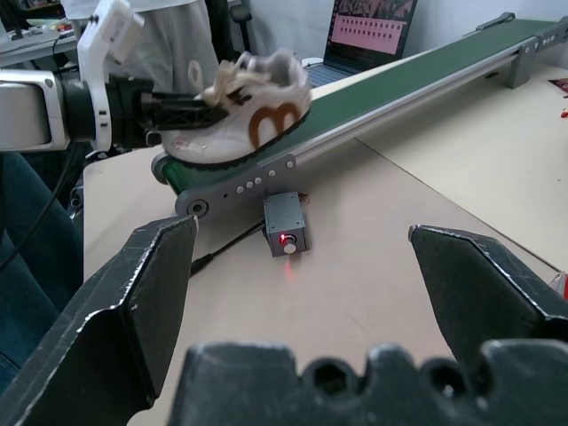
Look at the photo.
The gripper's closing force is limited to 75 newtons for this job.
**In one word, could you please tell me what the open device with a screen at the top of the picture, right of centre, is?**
Laptop

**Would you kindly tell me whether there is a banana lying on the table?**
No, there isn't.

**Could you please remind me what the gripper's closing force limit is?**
75 newtons

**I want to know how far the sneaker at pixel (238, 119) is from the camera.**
~32.9 centimetres.

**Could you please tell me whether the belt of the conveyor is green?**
Yes, it is green.

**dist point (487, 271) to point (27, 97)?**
~30.5 centimetres.

